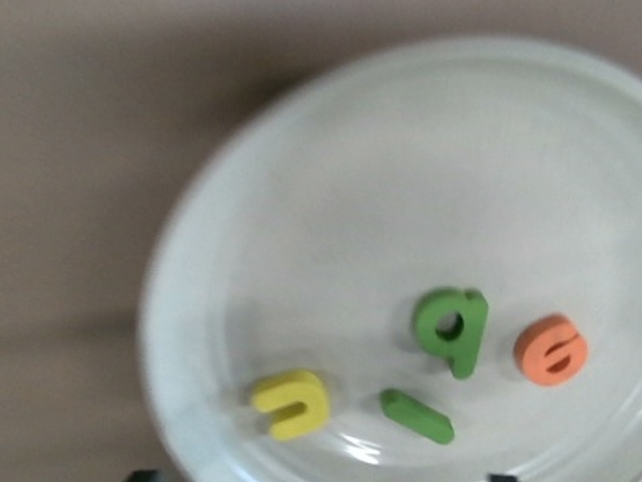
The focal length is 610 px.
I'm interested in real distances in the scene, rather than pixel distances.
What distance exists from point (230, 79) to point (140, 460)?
0.150m

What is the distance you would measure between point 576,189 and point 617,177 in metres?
0.014

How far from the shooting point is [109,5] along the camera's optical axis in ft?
0.591

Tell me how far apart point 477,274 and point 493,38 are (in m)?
0.078

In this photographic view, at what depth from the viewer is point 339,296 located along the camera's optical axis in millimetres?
211

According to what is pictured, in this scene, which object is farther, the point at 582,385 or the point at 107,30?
the point at 582,385

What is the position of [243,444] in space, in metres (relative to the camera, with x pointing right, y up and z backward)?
(-0.028, -0.074, -0.221)

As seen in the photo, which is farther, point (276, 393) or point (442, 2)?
point (276, 393)

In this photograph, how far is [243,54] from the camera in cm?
18.6

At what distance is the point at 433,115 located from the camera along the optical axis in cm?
18.7

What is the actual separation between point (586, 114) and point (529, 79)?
0.076 feet

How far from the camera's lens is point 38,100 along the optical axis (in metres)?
0.189

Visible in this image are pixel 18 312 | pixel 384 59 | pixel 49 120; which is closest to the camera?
pixel 384 59

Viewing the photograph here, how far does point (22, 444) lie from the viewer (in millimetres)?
235

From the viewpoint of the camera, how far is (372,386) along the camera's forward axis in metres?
0.225

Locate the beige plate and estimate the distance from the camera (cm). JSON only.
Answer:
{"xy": [619, 158], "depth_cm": 19.1}

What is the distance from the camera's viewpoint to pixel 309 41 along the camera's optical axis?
185 mm

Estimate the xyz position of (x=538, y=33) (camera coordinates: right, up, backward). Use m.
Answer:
(0.067, 0.064, -0.185)
